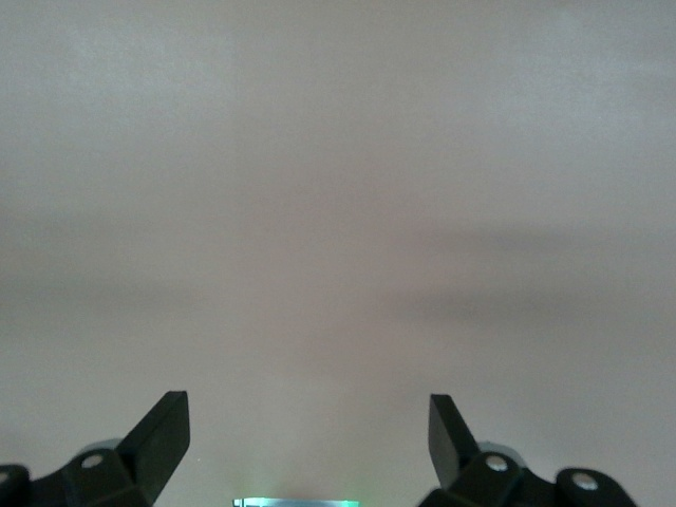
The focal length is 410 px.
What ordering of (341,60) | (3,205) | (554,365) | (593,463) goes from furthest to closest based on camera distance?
(593,463) > (554,365) > (3,205) > (341,60)

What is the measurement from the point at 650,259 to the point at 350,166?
0.401 m

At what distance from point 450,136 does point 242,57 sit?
0.825 feet

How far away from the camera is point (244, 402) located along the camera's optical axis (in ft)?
1.864

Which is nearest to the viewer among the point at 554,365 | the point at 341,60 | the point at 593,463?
the point at 341,60

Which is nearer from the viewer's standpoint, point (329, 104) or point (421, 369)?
point (329, 104)

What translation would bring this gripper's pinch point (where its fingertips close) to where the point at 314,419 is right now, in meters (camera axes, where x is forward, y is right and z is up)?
(0.413, -0.027, -0.173)

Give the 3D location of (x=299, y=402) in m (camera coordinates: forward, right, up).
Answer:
(0.569, -0.058, -0.206)

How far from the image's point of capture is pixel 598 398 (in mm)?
570

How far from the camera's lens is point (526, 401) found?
57.0cm

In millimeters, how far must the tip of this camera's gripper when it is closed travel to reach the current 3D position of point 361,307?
369

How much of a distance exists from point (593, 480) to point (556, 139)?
1.535ft

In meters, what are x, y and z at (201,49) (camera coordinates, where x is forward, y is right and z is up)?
(0.448, -0.154, 0.228)

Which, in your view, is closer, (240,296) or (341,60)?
(341,60)

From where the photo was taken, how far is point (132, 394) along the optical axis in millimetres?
564

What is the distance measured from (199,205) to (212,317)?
14.7cm

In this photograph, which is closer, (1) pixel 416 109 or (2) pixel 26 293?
(1) pixel 416 109

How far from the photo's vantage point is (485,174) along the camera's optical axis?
487 mm

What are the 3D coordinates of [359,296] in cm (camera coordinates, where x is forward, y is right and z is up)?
(52.7, 2.4, -5.3)

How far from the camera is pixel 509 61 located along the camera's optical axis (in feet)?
1.488

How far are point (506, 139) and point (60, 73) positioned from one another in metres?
0.513

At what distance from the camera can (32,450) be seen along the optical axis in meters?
0.589

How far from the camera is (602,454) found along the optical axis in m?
0.595

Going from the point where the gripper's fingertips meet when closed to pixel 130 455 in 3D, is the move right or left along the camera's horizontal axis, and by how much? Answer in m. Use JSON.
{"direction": "left", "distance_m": 0.048}

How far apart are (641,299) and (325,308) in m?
0.414

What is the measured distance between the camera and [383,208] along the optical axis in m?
0.497

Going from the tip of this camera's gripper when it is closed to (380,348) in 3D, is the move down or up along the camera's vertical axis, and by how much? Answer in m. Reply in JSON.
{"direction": "down", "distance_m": 0.064}
